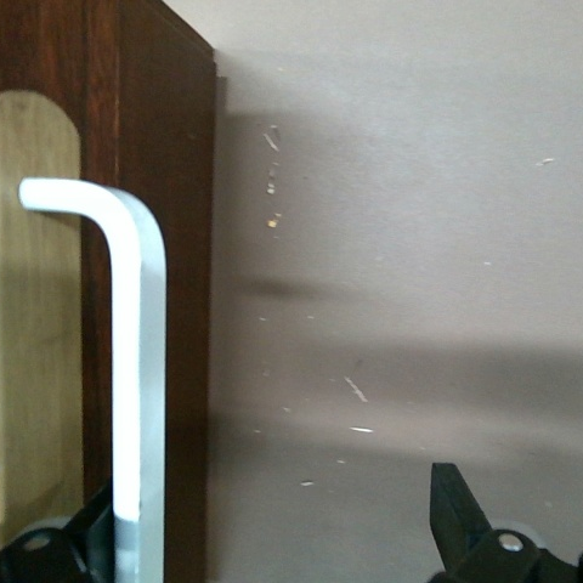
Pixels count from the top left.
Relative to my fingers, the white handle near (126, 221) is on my left.
